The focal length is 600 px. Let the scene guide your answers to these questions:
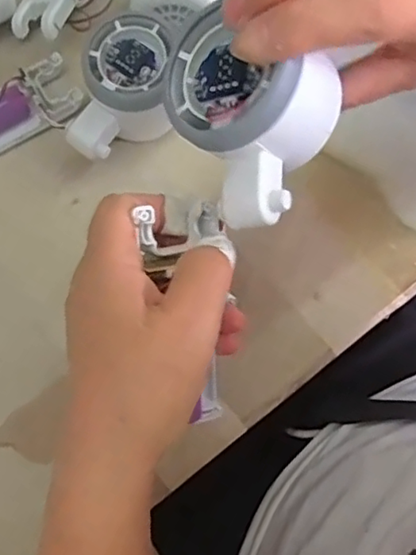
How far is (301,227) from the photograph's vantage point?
1.200ft

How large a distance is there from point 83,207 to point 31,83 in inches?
3.33

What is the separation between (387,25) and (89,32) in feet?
0.844

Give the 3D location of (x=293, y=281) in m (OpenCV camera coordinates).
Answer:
(0.049, 0.003, 0.362)

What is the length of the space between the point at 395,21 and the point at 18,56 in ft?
0.892

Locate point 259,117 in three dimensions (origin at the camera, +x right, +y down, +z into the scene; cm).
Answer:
(1.8, -5.9, 23.1)

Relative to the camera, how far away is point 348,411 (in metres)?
0.429

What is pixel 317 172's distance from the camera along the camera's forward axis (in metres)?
0.371

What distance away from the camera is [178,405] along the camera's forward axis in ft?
0.716

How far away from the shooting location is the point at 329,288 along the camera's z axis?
0.365m

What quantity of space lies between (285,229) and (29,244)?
155 mm

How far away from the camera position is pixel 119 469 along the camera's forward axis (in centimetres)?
21.8

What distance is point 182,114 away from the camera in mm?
246

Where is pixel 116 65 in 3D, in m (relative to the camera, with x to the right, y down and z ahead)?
(-0.054, -0.120, 0.350)

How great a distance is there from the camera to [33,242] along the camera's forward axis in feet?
1.198

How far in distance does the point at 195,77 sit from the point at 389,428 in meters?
0.268

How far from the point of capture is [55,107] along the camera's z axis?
0.382 meters
